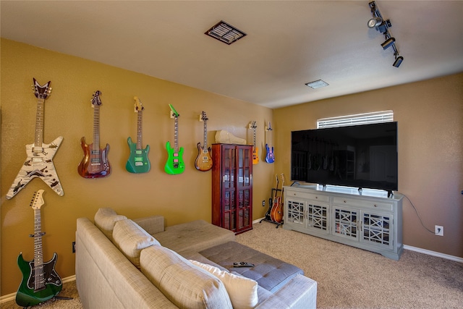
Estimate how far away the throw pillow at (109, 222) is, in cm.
186.1
